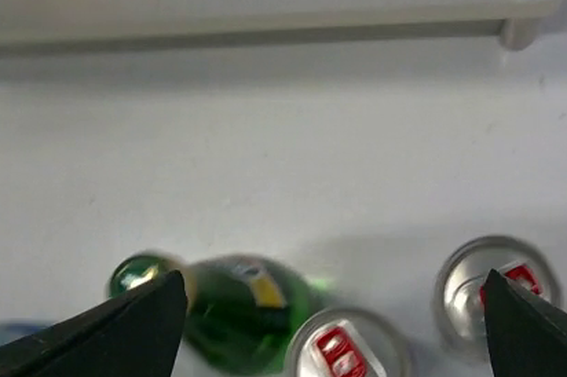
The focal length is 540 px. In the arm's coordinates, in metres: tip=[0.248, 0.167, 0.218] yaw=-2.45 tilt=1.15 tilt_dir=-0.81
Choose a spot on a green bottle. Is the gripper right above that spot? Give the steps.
Green bottle: at (249, 300)
Where the gripper would land: (373, 316)
Offset right in the picture ~ -0.057 m
Offset up in the picture ~ 0.008 m
Picture right, in the arm's axes = (cos(yaw), sin(yaw)) = (cos(-2.45), sin(-2.45)) = (-0.770, -0.638)
Picture up, in the arm's axes = (-sin(yaw), cos(yaw)) = (0.638, -0.770)
Move = offset right * picture right + offset up * picture up = -0.057 * (-0.770, -0.638) + 0.008 * (0.638, -0.770) = (0.049, 0.030) m
Target = tip + move = (0.248, 0.167) + (0.049, 0.030) = (0.297, 0.197) m
Length of the move = sqrt(0.049**2 + 0.030**2) = 0.057 m
Lined up (within 0.02 m)? 0.057 >= 0.02, so no
